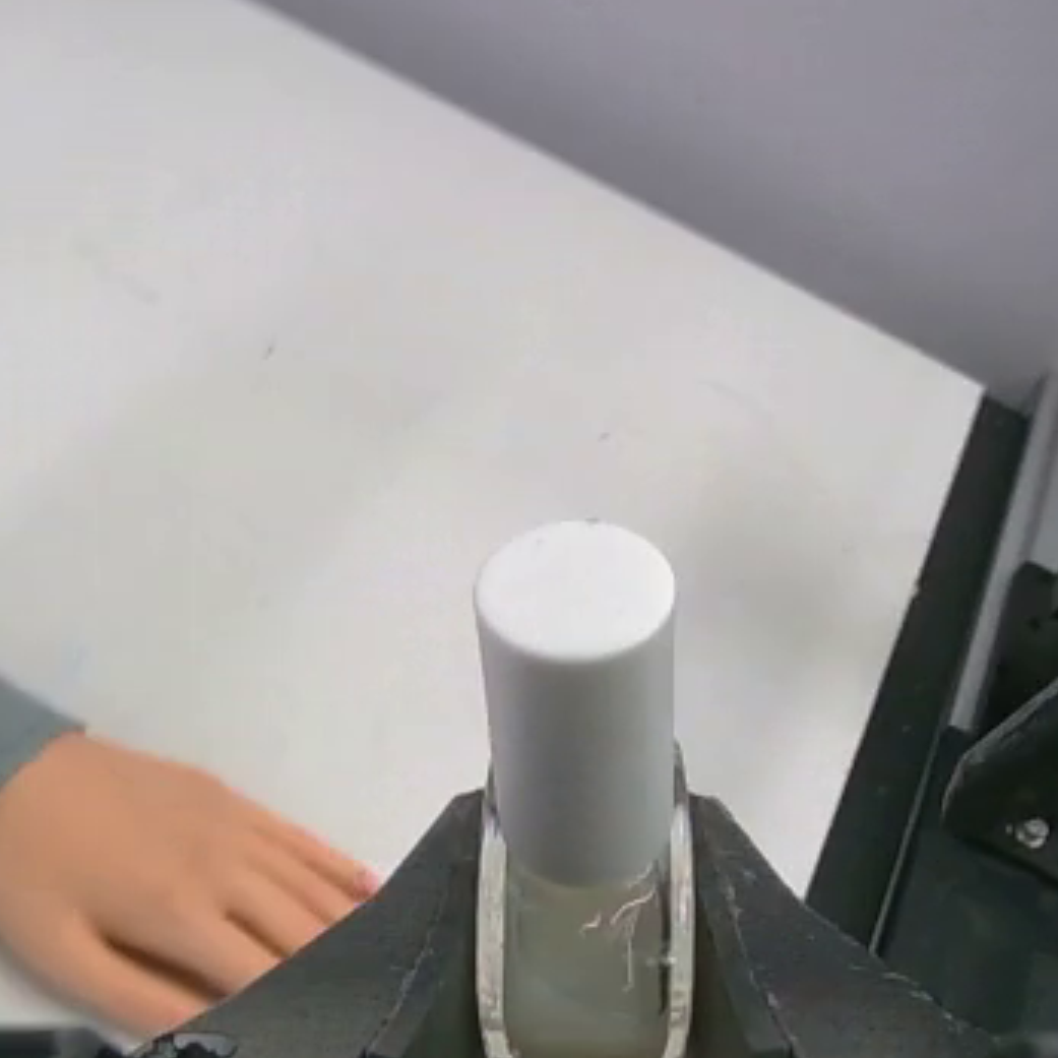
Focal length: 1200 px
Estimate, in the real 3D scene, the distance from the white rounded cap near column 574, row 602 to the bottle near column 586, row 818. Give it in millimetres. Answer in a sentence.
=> distance from the white rounded cap near column 574, row 602 to the bottle near column 586, row 818 is roughly 19 mm
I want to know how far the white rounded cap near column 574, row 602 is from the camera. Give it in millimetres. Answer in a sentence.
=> From where the picture was taken, the white rounded cap near column 574, row 602 is about 86 mm away.
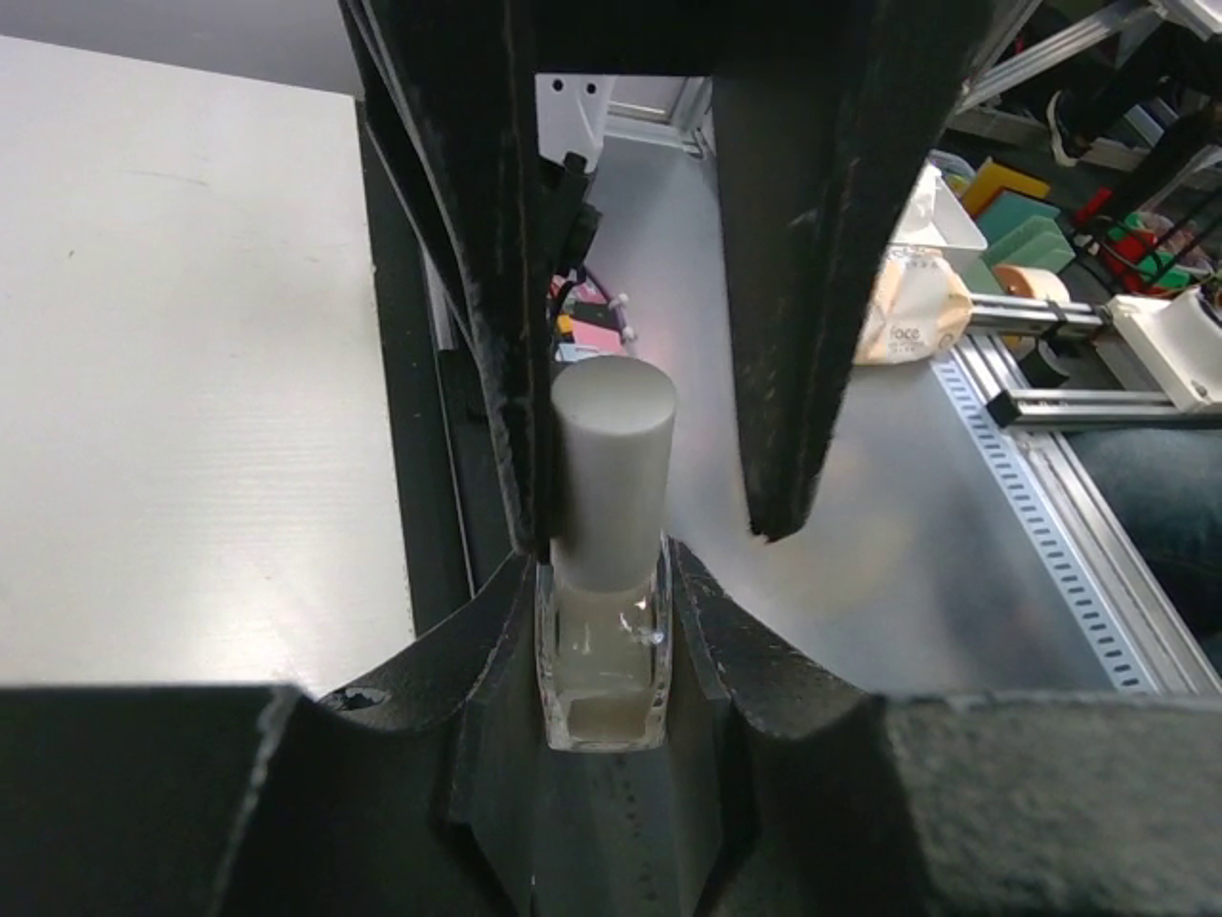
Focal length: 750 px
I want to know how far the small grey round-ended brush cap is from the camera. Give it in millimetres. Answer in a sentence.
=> From where the picture was taken, the small grey round-ended brush cap is about 88 mm away.
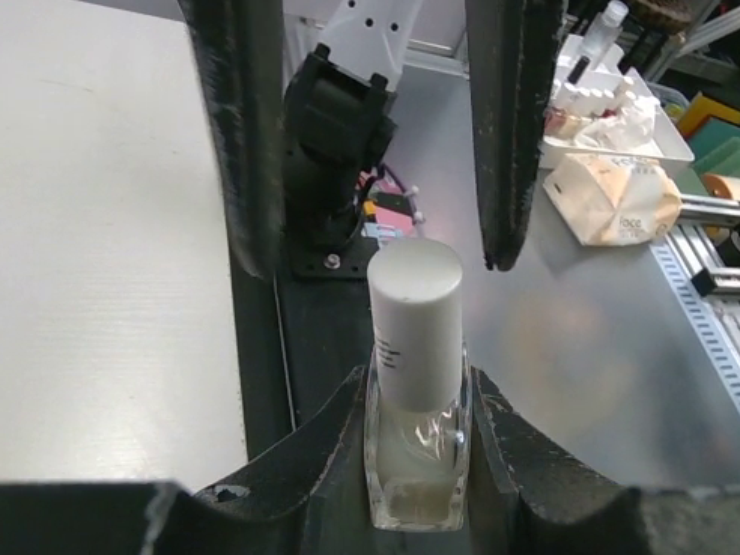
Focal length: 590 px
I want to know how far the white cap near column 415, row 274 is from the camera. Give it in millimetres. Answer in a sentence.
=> From where the picture was taken, the white cap near column 415, row 274 is about 93 mm away.
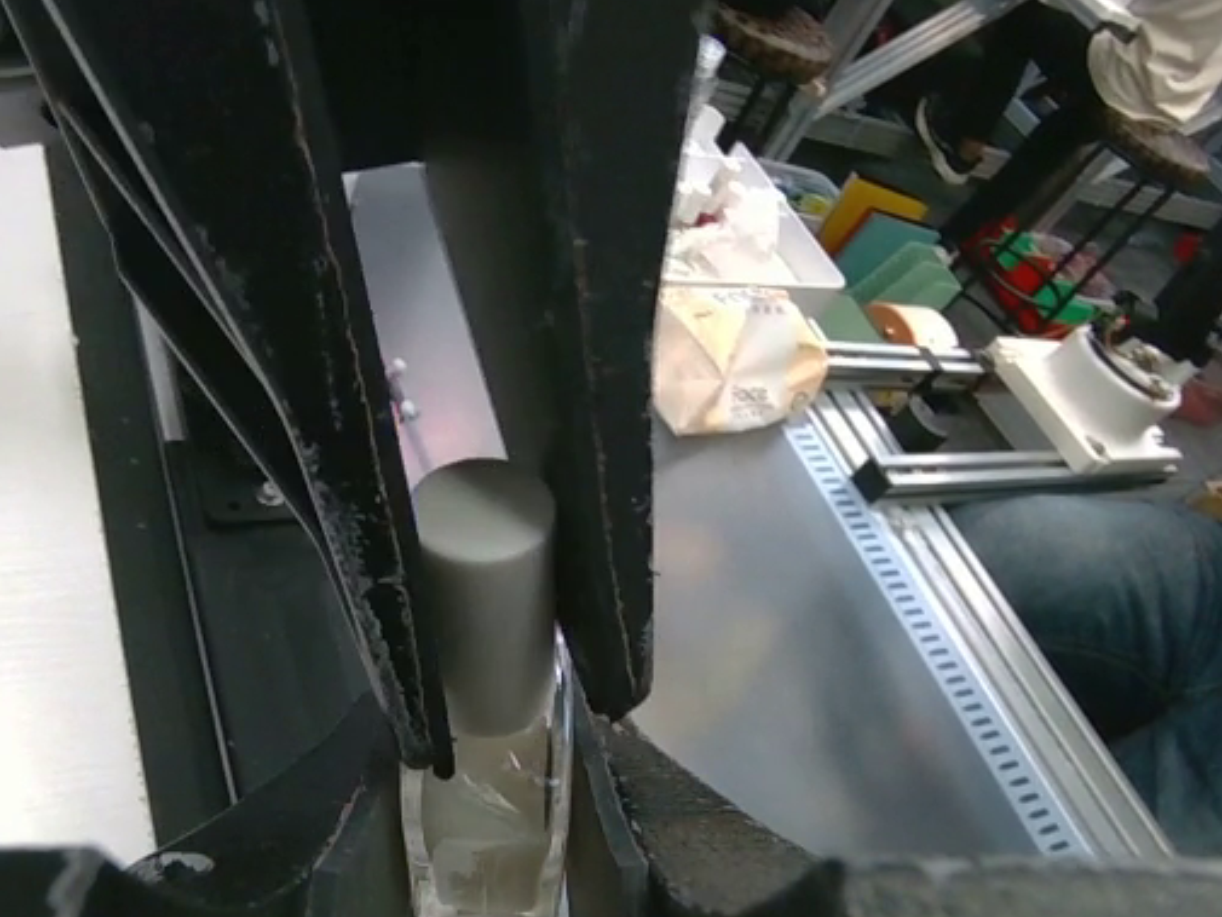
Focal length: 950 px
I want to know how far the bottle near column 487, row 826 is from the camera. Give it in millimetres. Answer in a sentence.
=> From where the picture was taken, the bottle near column 487, row 826 is about 118 mm away.
